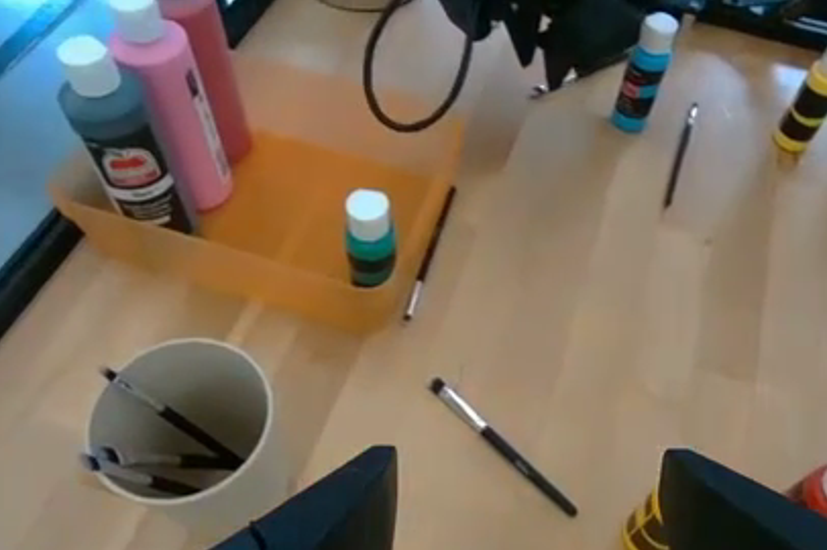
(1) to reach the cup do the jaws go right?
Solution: Nope
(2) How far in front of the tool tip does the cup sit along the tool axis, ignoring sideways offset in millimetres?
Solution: 224 millimetres in the pointing direction.
